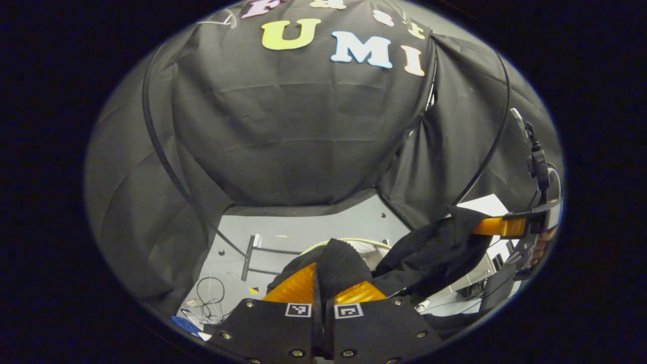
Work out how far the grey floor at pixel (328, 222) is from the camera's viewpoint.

approx. 1.048 m

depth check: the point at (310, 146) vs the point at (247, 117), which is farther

the point at (310, 146)

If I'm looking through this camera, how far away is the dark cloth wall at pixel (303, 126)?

approx. 0.774 m

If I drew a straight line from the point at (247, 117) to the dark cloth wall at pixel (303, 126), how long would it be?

approx. 0.293 m

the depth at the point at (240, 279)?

approx. 0.639 m

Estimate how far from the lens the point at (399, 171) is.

approx. 1.109 m

